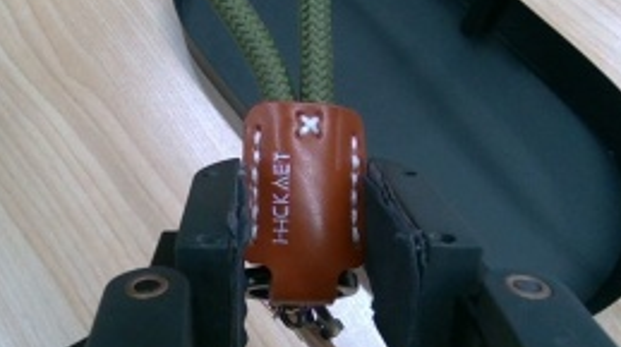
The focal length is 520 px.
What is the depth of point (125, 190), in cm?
27.9
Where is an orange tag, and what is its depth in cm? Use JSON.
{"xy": [305, 149], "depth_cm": 9.9}
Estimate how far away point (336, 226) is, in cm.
9.8
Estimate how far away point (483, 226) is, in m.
0.264
